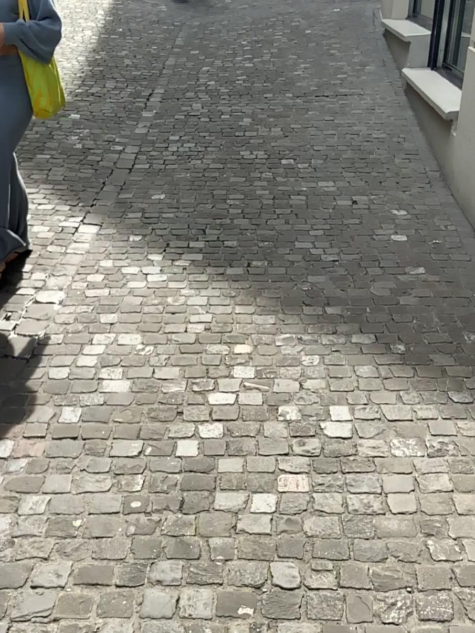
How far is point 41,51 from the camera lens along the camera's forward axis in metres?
3.86

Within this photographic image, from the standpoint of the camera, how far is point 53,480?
100 inches

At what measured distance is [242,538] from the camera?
2.28 m

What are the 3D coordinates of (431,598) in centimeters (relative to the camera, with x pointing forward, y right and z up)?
(205, 48, -70)

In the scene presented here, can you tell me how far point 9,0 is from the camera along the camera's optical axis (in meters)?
3.77

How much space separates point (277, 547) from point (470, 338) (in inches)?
61.7

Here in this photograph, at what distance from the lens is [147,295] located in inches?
154

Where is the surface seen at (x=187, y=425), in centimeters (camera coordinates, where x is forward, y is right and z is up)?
(285, -17, -37)

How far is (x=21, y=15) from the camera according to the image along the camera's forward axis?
3801 mm

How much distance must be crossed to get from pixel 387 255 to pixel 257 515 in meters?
2.29

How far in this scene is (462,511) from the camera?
93.6 inches

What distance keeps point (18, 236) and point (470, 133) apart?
267 centimetres

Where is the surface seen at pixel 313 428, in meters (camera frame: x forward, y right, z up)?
(2.82, 0.26, -0.38)

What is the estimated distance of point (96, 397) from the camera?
120 inches

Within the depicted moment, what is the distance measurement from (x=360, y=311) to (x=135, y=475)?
1.52 metres

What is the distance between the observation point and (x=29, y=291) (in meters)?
3.99

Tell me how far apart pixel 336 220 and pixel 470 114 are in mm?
1008
